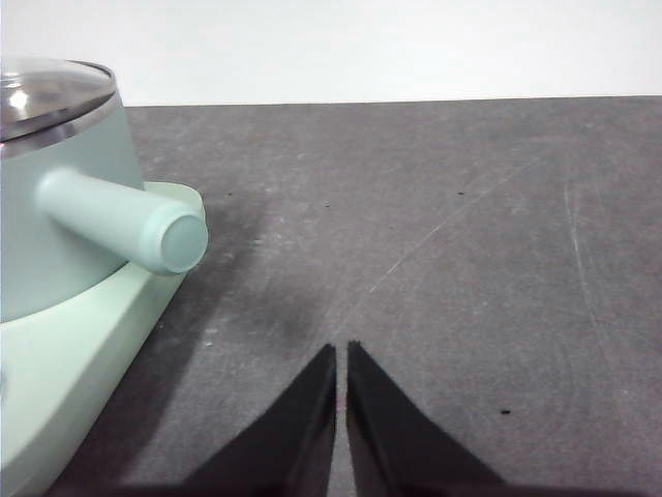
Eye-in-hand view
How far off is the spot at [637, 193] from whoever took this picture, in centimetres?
Roughly 43.7 centimetres
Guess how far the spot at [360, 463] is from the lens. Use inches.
Roughly 4.1 inches
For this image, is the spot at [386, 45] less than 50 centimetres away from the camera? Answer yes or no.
No
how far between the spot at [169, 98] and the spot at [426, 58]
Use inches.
Roughly 15.6 inches
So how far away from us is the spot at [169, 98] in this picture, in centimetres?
Roughly 72.8 centimetres
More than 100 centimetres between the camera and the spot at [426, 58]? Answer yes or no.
No
